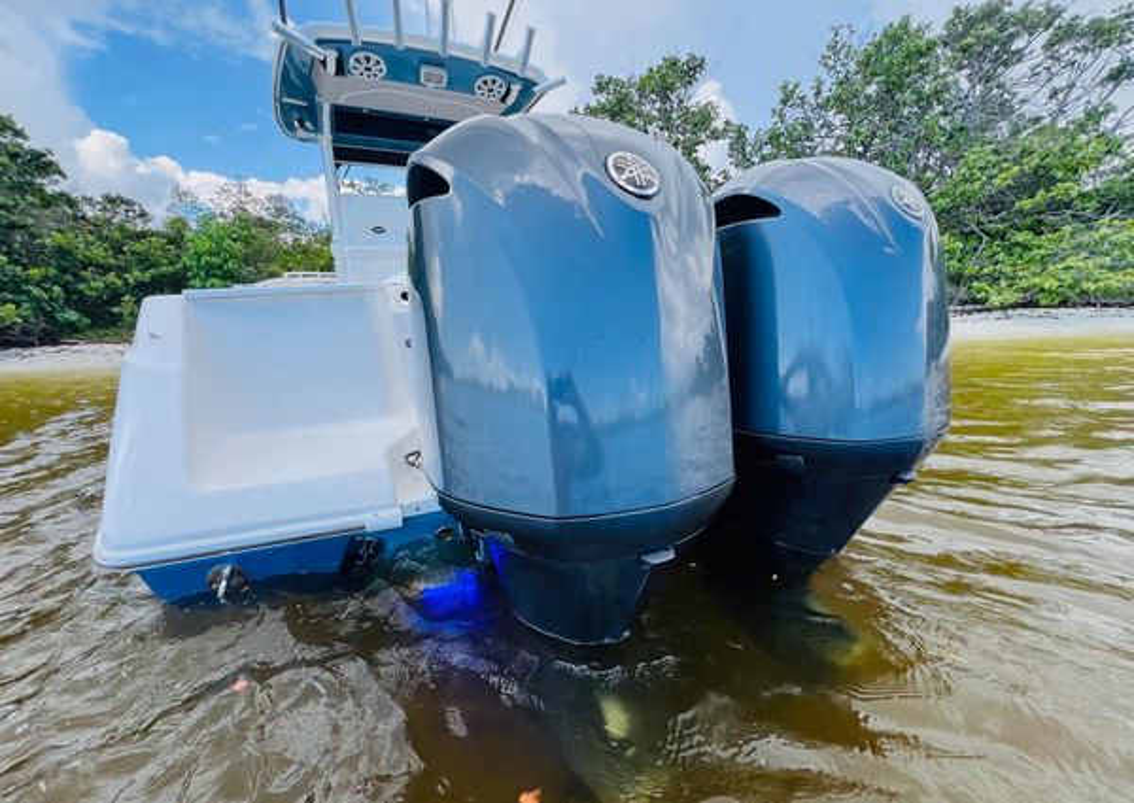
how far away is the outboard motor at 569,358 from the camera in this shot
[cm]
111.4 cm
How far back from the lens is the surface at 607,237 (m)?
1.131 m
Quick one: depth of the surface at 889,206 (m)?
1.374 m
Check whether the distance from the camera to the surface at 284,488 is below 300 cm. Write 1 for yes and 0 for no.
1
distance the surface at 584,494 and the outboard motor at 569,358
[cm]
26.2 cm
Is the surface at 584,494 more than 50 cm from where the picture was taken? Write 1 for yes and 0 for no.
1
